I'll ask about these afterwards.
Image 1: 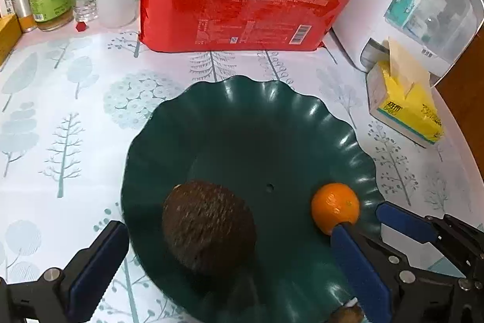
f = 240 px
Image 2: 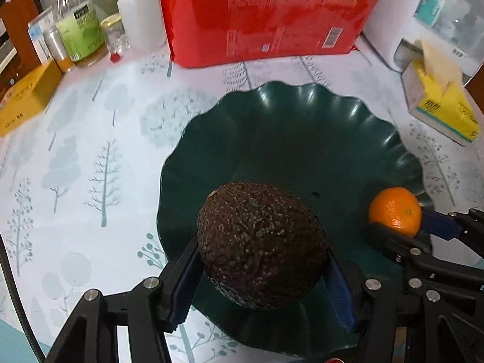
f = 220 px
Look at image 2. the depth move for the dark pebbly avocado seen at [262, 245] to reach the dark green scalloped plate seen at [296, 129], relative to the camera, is farther
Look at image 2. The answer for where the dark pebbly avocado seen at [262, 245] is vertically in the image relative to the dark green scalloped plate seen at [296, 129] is down.
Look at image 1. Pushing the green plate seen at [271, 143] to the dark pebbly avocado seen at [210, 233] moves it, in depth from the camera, closer
